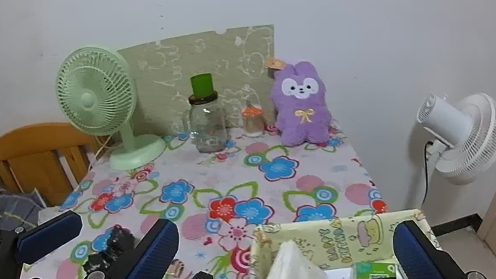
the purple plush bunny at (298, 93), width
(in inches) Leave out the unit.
4.8
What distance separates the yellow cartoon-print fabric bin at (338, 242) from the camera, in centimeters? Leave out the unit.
28.0
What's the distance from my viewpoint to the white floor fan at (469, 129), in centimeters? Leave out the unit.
59.7
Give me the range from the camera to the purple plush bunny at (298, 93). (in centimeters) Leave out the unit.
61.5
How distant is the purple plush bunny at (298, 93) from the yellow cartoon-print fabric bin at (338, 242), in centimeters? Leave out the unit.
41.1
